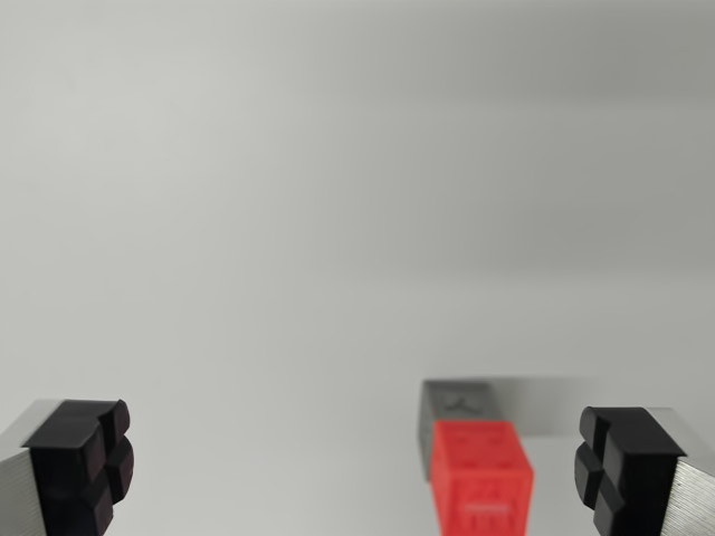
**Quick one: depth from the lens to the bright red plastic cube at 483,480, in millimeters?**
357 mm

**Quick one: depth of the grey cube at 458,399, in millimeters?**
441 mm

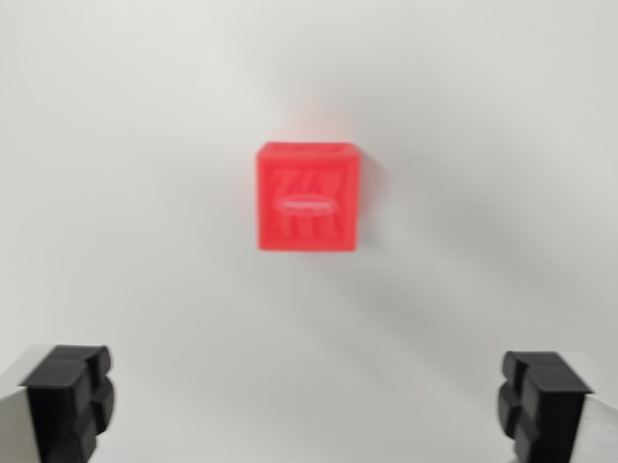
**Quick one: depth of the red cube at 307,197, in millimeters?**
258 mm

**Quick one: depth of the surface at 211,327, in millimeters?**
340 mm

